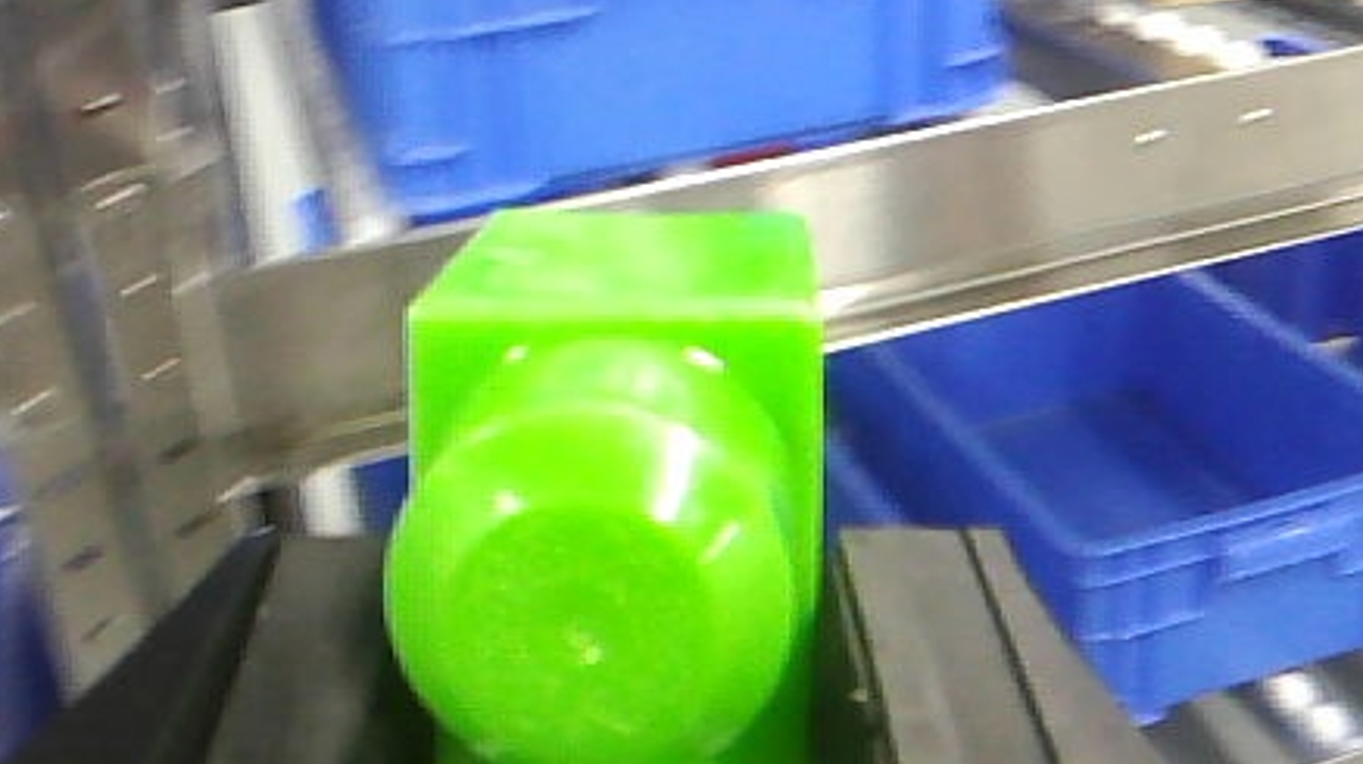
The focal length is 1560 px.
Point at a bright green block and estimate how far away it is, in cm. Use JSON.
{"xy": [612, 528], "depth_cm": 9.0}
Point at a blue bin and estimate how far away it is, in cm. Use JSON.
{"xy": [1270, 544], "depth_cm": 105.3}
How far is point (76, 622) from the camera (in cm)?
72.2
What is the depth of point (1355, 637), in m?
1.122
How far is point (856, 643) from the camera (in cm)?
9.6
